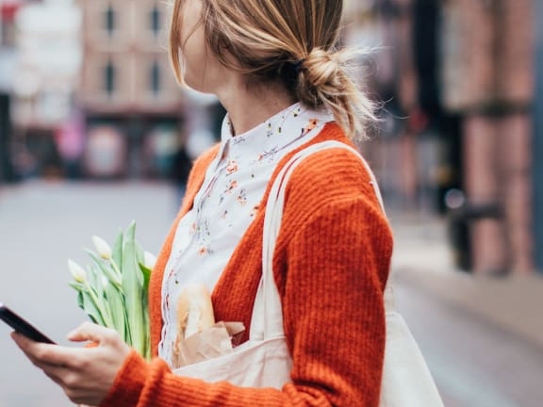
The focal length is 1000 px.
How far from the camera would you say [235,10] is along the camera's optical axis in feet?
4.85

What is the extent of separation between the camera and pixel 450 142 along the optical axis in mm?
21059

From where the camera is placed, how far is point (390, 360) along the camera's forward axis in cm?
143

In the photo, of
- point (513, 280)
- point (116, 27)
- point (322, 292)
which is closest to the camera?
point (322, 292)

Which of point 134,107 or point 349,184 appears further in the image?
point 134,107

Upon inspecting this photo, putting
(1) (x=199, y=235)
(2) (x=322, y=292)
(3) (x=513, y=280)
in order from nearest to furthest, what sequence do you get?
1. (2) (x=322, y=292)
2. (1) (x=199, y=235)
3. (3) (x=513, y=280)

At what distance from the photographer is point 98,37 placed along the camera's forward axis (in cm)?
5429

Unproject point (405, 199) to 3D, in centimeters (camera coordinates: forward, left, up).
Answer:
(2251, -299, 10)

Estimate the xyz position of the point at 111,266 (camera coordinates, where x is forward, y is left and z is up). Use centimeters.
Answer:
(178, 29, -11)

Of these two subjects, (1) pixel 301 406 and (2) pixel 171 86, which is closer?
(1) pixel 301 406

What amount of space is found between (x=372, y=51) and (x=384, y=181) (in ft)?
71.5

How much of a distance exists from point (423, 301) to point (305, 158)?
27.4ft

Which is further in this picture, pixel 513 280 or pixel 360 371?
pixel 513 280

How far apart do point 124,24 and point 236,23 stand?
54537 millimetres

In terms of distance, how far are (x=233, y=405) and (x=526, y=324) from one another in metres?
7.20

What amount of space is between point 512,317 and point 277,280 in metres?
7.53

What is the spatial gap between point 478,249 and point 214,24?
482 inches

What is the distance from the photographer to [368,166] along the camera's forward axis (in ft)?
4.85

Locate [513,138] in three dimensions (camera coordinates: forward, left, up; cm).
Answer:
(1248, -298, 80)

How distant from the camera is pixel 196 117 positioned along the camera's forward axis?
5091 cm

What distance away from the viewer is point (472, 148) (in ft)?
45.3

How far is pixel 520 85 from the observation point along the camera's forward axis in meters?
12.2

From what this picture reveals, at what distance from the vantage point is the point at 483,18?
13304mm
